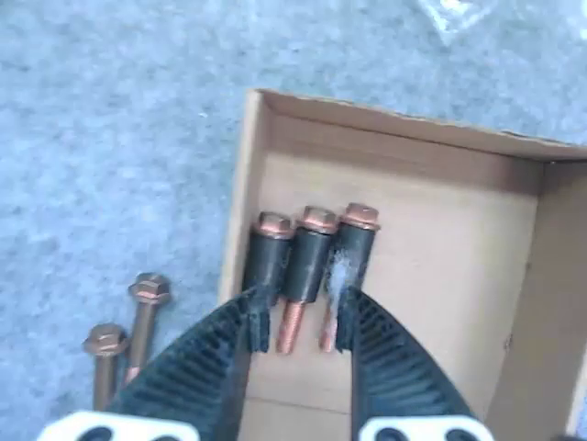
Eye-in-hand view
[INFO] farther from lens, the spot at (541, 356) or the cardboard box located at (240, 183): the spot at (541, 356)
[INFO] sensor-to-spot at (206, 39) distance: 19.6 cm
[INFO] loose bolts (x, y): (141, 333)
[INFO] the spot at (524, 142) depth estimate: 16.5 cm
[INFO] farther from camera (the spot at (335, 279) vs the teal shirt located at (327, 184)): no teal shirt in view
